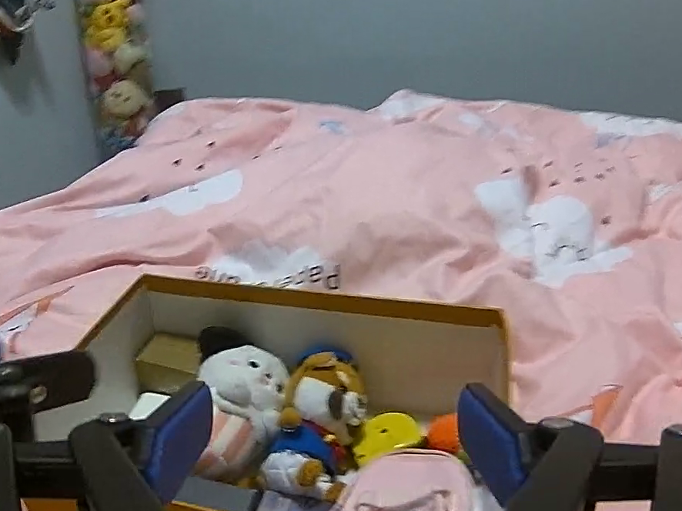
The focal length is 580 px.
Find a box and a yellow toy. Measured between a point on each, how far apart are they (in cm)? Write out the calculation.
Box: at (417, 350), depth ≈ 44.6 cm
Yellow toy: at (387, 434), depth ≈ 41.8 cm
Difference in the image plane ≈ 6.5 cm
Depth difference = 44.6 − 41.8 = 2.8 cm
Total distance = √(difference in the image plane² + depth difference²) = √(6.5² + 2.8²) = 7.1 cm
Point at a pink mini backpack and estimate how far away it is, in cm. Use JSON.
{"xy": [413, 492], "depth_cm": 33.5}
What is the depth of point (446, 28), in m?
1.897
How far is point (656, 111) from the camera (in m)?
1.820
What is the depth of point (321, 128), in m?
1.004
